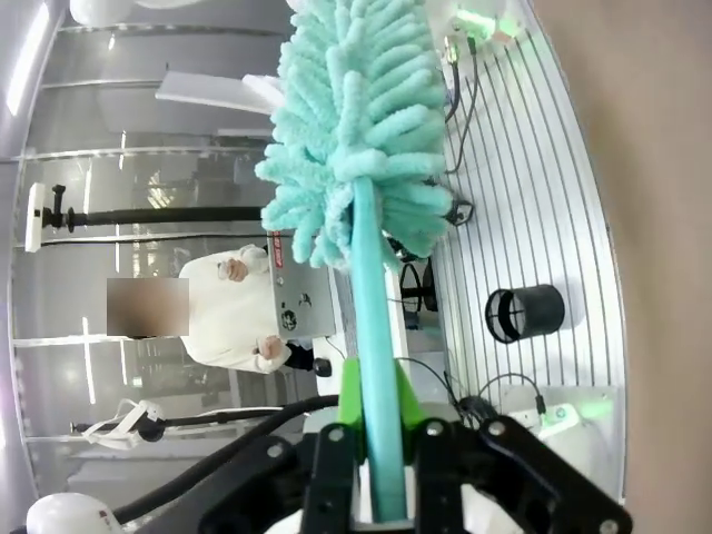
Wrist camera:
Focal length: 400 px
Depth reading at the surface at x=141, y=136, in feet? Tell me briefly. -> Maybe 7.8 feet.
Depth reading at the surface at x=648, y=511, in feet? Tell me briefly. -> Maybe 0.9 feet.
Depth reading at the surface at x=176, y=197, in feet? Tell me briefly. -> Maybe 8.1 feet.
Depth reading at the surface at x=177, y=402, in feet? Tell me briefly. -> Maybe 7.5 feet.
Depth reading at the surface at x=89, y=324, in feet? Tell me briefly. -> Maybe 6.8 feet.
